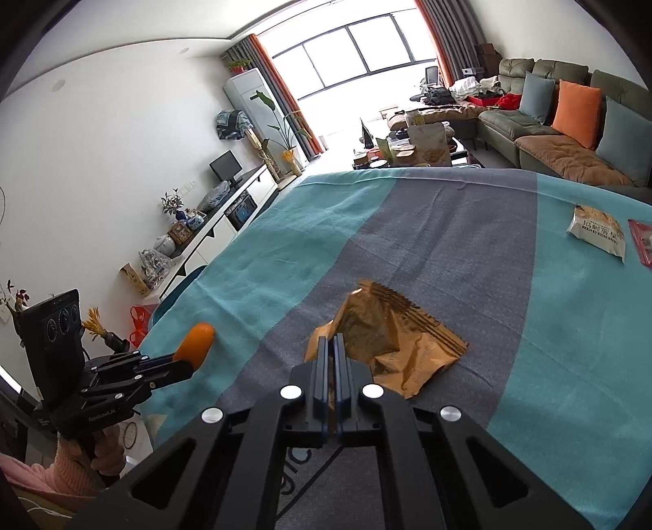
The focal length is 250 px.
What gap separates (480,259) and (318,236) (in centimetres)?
16.8

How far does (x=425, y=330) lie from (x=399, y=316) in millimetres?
17

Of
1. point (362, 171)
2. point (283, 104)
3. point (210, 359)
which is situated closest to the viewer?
point (210, 359)

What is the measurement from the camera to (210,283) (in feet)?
1.004

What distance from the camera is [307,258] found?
0.252 meters

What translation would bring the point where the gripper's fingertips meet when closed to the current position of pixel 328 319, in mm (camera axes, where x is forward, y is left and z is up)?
(56, 2, 9)

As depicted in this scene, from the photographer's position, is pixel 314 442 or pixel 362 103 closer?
pixel 314 442

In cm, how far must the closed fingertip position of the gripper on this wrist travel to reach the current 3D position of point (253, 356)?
8.9

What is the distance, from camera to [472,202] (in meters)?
0.203

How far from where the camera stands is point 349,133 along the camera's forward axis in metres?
3.695

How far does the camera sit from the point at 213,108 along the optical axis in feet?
7.543

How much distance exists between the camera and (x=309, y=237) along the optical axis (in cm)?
27.8

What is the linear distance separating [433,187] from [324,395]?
0.247m

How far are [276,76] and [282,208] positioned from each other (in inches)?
138.61

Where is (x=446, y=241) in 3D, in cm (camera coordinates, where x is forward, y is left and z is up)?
(18.9, -9.7, 3.3)

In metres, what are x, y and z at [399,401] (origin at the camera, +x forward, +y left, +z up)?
(0.071, -0.023, -0.038)

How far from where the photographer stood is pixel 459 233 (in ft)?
0.616

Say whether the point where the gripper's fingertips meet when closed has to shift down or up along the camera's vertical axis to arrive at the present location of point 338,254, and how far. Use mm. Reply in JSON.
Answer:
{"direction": "up", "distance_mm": 62}

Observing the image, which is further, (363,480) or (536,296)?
(536,296)

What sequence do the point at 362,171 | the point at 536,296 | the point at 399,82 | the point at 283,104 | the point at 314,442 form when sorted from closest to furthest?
the point at 314,442, the point at 536,296, the point at 362,171, the point at 283,104, the point at 399,82

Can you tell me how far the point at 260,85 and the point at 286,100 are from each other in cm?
46.1

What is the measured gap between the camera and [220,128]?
238.1cm

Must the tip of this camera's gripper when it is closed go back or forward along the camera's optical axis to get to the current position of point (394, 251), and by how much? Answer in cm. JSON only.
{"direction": "forward", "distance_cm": 7.7}

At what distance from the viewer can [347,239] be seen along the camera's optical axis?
0.244m

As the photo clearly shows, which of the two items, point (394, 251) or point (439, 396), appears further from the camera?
point (394, 251)

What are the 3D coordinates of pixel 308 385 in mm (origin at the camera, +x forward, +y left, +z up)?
(86, 7, -38)

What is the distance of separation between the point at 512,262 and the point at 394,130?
2077 mm
